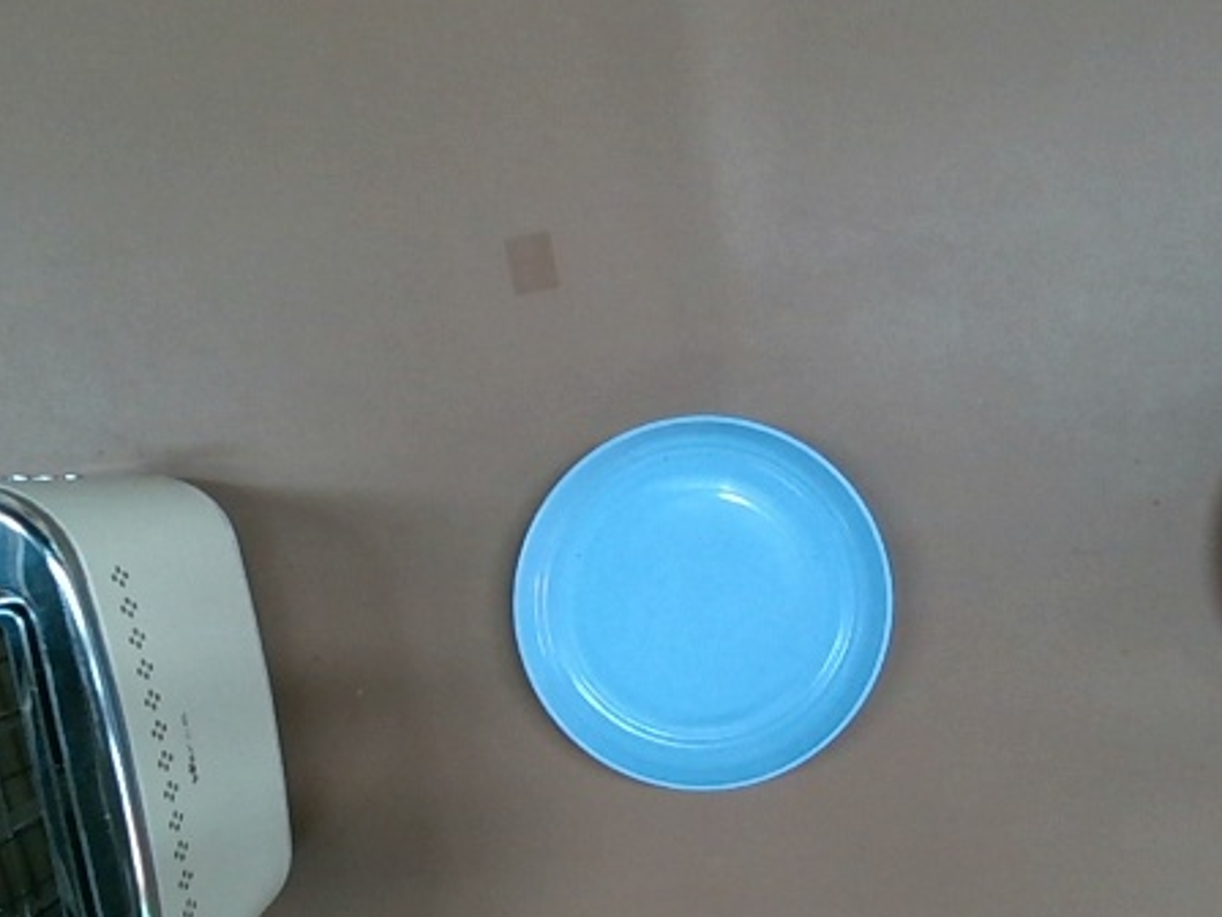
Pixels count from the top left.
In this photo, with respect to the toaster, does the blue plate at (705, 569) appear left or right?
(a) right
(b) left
(a) right
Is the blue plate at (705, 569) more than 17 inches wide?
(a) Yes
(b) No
(b) No
